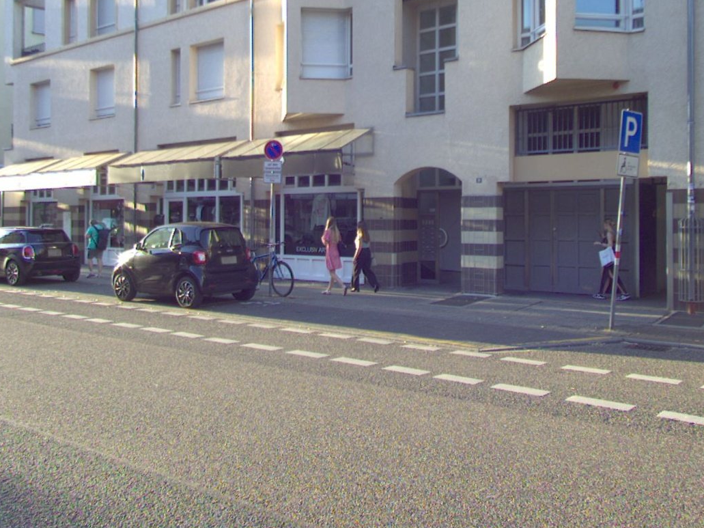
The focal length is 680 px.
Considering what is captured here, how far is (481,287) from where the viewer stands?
46.5ft

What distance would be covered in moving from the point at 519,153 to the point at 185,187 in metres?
10.3

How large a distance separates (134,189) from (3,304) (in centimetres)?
849

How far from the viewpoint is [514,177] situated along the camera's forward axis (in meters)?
13.8

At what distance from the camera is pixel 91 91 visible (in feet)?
73.6

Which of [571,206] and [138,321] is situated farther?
[571,206]

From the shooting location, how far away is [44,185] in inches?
858

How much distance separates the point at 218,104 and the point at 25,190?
844 cm

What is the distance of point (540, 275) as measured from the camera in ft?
49.0

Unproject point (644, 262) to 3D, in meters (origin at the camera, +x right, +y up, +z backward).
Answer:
(5.83, 0.04, -13.84)

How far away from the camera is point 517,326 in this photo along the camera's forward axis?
10805 millimetres

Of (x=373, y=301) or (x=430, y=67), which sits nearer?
(x=373, y=301)

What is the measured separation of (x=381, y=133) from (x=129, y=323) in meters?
7.35

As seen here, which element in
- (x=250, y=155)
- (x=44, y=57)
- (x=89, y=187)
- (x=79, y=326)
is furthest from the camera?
(x=44, y=57)

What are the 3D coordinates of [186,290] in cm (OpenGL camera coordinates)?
(-306, -48, -1255)

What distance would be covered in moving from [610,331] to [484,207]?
445cm

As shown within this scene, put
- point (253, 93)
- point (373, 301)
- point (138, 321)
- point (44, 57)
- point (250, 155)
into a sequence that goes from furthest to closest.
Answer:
point (44, 57), point (253, 93), point (250, 155), point (373, 301), point (138, 321)

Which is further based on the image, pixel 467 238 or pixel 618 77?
pixel 467 238

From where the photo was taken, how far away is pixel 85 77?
22375mm

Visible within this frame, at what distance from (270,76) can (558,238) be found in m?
8.22

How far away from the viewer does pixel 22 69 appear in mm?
24929

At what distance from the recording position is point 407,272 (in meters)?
16.4

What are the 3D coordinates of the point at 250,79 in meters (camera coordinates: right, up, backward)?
(-2.73, 4.80, -17.83)
